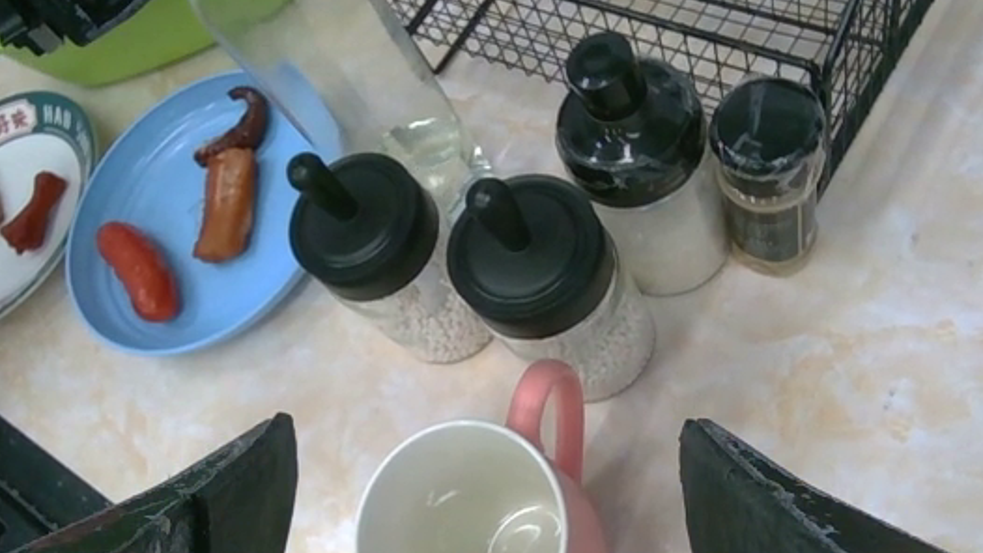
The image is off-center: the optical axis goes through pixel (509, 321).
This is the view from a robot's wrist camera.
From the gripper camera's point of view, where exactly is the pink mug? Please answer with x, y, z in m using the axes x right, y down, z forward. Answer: [-0.014, 0.095, 0.359]
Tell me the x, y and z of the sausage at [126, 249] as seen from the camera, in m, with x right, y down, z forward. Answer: [-0.239, -0.045, 0.501]
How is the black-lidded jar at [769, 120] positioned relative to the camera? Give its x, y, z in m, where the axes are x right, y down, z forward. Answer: [0.096, -0.074, 0.298]
